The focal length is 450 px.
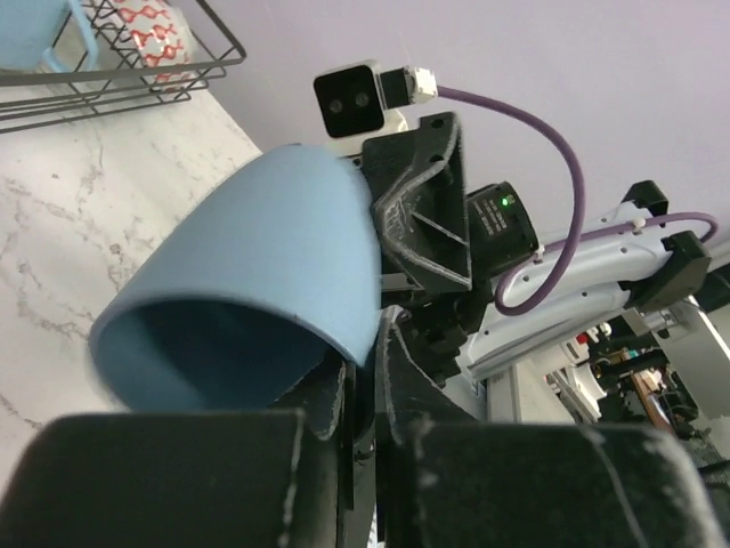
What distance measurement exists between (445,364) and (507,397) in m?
0.421

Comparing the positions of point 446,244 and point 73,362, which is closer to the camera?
point 446,244

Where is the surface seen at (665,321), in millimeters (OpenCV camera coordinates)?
(658, 103, 993)

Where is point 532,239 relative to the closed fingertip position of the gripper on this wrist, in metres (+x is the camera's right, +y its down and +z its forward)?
(0.112, -0.044, 0.159)

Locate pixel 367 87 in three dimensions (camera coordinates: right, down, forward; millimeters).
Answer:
(-2, -119, 283)

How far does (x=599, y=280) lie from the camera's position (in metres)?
0.413

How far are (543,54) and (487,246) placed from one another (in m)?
0.468

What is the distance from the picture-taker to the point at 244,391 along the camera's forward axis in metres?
0.145

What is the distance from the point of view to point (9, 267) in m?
0.330

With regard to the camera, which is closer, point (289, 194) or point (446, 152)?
point (289, 194)

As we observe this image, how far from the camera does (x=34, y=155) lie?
1.295 feet

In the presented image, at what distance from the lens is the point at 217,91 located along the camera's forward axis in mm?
723

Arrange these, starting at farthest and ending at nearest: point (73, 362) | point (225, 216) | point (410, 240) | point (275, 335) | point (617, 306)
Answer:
point (617, 306) → point (73, 362) → point (410, 240) → point (275, 335) → point (225, 216)

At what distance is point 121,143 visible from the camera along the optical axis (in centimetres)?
48.4

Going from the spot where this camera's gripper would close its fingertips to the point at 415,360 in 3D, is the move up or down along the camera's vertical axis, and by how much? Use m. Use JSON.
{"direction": "down", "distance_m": 0.072}

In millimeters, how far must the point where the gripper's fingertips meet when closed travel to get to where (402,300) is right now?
107

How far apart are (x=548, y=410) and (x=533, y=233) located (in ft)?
2.386

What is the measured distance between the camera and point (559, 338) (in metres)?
0.773

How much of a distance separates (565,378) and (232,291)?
1.091 metres

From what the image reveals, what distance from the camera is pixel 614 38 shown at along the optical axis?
609 millimetres

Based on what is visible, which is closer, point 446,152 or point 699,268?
point 446,152

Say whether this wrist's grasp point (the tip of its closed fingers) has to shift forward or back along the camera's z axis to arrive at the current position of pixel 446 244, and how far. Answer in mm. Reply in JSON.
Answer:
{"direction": "forward", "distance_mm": 72}

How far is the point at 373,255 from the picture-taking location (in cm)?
14.4

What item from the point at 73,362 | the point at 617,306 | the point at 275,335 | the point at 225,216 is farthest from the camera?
the point at 617,306

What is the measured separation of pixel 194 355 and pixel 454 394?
2.289 ft

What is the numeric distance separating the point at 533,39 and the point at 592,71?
97 millimetres

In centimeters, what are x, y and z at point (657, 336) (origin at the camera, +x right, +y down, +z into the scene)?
(65.8, 14.0, 102.0)
